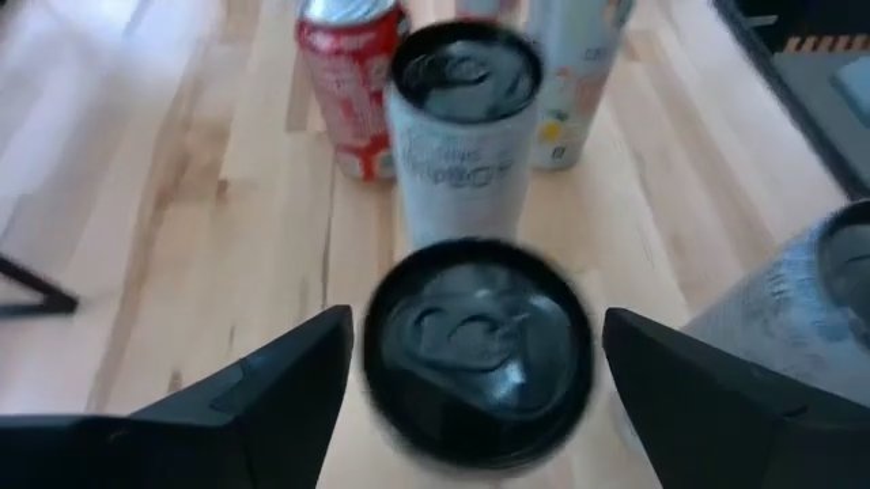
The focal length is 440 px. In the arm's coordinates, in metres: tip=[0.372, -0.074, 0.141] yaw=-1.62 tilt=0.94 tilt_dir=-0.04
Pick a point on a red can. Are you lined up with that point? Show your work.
Red can: at (351, 82)
Going straight down, the gripper lands at: (479, 325)
Gap right in the picture ~ -0.059 m
Gap up in the picture ~ 0.165 m
Picture right, in the arm's axes = (cos(yaw), sin(yaw)) = (cos(-1.62), sin(-1.62)) = (-0.049, -0.999)
Picture up, in the arm's axes = (-sin(yaw), cos(yaw)) = (0.999, -0.049)
Move = gap right * picture right + gap up * picture up = -0.059 * (-0.049, -0.999) + 0.165 * (0.999, -0.049) = (0.168, 0.051) m
Target = tip + move = (0.372, -0.074) + (0.168, 0.051) = (0.540, -0.023) m
Distance to move = sqrt(0.168**2 + 0.051**2) = 0.176 m
Lined up (within 0.02 m)? 0.176 >= 0.02, so no
